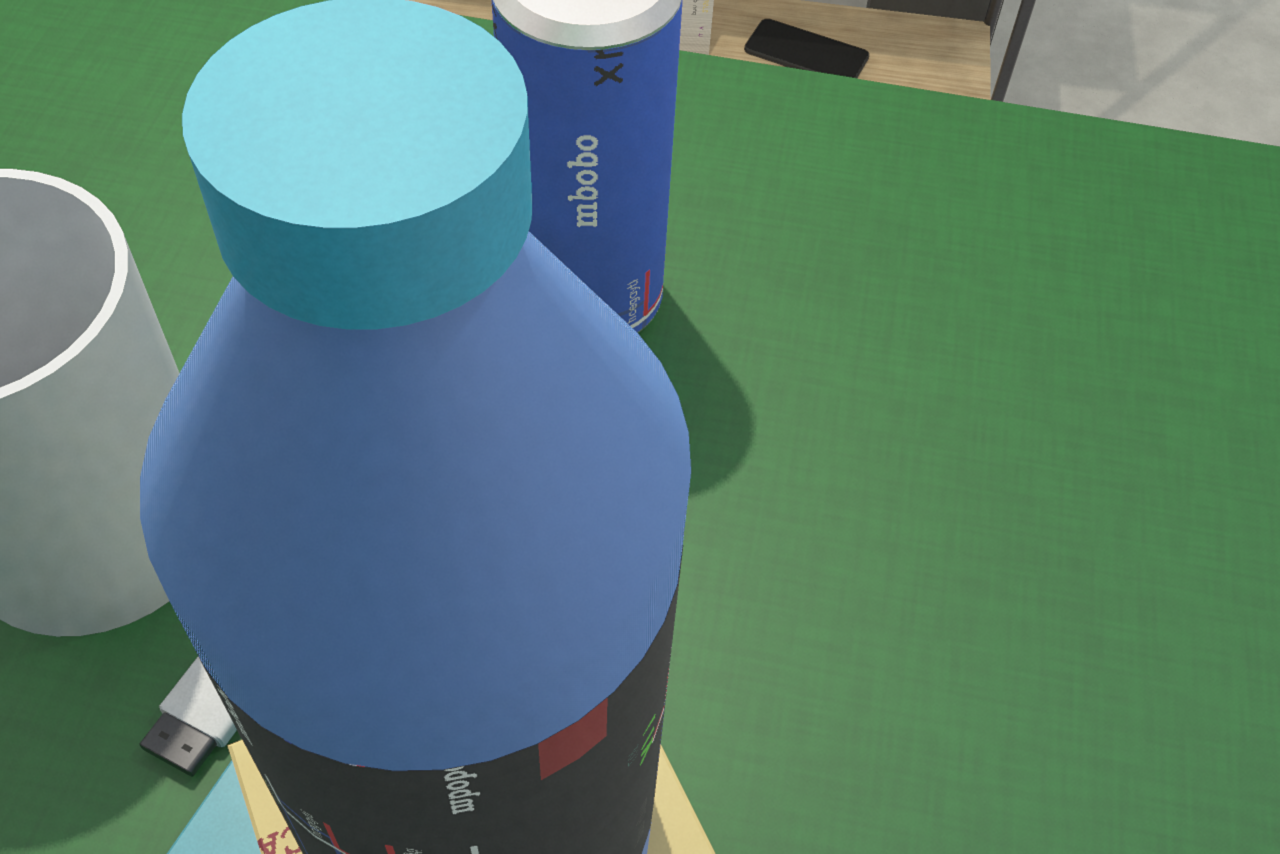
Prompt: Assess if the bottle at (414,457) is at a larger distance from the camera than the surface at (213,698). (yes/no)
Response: no

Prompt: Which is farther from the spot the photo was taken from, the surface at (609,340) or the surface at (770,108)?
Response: the surface at (770,108)

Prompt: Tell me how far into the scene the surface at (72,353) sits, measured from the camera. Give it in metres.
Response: about 0.315 meters

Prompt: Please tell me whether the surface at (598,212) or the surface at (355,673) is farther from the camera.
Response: the surface at (598,212)

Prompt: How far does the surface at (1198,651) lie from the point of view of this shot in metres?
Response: about 0.402 meters

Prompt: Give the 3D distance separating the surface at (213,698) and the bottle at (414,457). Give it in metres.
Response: about 0.272 meters

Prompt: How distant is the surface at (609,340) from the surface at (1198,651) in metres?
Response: about 0.312 meters

